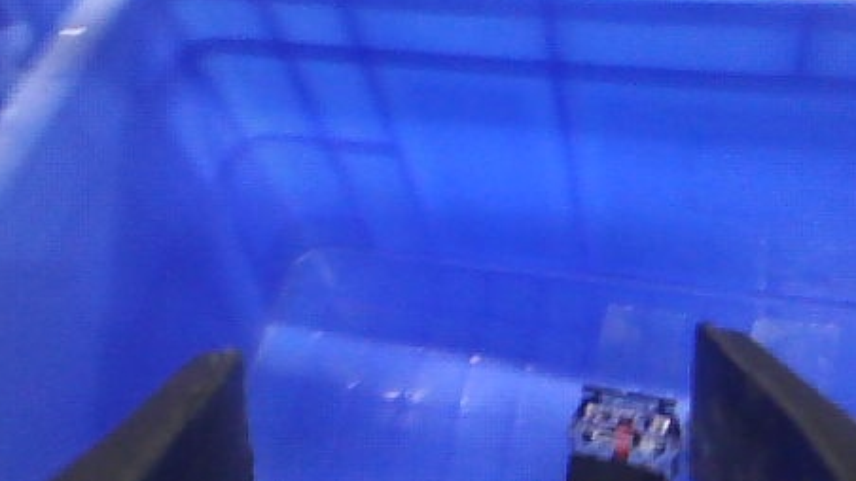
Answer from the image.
> how far ahead along the gripper direction is the blue crate at (461,190)
Report lengths in cm. A rough figure will do.
The forward offset of the blue crate at (461,190) from the gripper's fingertips along the approach axis is 21 cm.
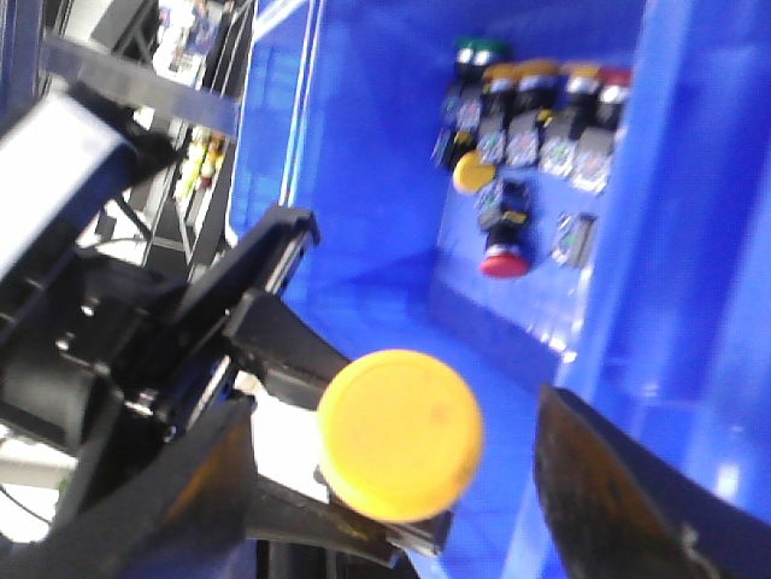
> how far ahead along the gripper direction is the round red cap at (504,265)
Report lengths in cm. A rough figure will do.
The forward offset of the round red cap at (504,265) from the gripper's fingertips along the approach axis is 33 cm.
